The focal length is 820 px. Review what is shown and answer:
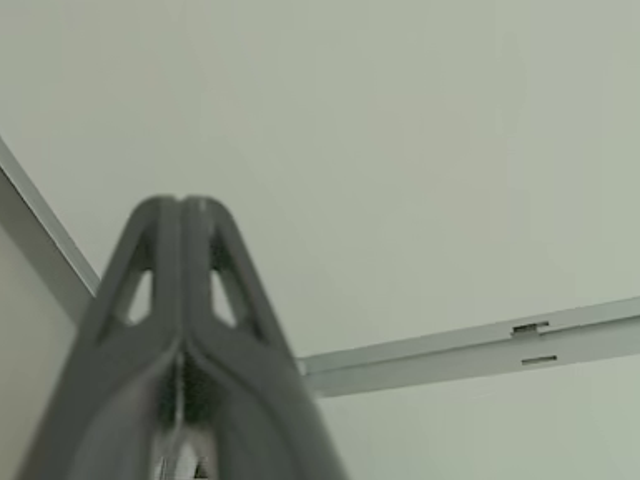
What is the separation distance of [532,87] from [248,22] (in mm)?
236

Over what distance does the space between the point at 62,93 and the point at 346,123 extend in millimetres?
252

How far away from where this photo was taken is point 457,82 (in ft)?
2.275

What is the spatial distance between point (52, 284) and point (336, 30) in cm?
45.6

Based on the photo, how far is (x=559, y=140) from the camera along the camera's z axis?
735 millimetres

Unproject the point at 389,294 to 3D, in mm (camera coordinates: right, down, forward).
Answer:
(69, 55, 866)

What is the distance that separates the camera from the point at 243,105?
0.705 metres

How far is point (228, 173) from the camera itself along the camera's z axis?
29.68 inches

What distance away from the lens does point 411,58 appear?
676mm

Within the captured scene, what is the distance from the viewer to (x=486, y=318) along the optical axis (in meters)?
0.886

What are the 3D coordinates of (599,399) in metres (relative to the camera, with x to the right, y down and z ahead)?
(0.297, 0.171, 0.969)

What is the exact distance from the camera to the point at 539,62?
0.682 m

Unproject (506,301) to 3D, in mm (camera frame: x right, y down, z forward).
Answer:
(182, 60, 871)

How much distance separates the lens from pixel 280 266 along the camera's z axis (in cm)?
83.4

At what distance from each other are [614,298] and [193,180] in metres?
0.429

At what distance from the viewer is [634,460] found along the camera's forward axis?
40.93 inches
